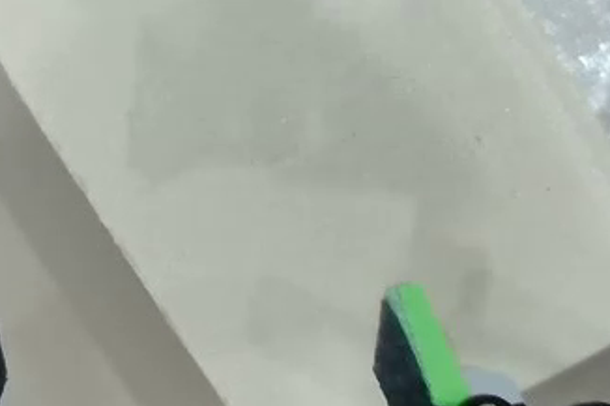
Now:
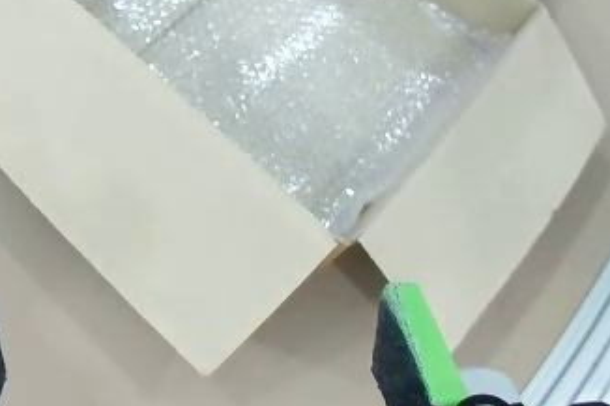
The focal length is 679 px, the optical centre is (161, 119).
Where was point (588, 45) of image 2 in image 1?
out of view
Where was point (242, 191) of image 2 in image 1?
[491, 119]
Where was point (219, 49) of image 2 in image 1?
out of view
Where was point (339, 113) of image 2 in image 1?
out of view
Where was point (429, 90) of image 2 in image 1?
out of view
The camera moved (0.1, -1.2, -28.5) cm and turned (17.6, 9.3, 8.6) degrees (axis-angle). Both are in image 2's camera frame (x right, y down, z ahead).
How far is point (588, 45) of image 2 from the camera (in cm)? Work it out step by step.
Match in image 1: out of view, so can't triangulate
Depth ≈ 57.0 cm
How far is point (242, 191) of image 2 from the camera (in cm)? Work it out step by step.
Match in image 1: (491, 119)
Lens distortion: too large to triangulate
Depth ≈ 43.1 cm
